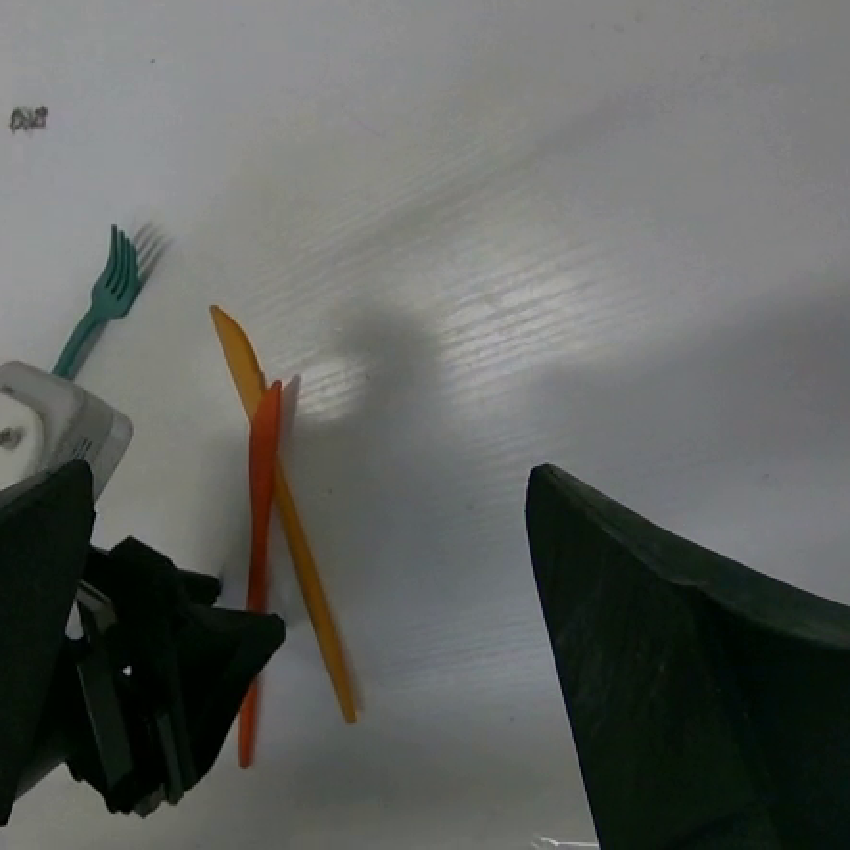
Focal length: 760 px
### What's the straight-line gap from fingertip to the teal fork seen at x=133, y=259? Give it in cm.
Around 23.5 cm.

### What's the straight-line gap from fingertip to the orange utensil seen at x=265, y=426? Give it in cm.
Around 17.6 cm.

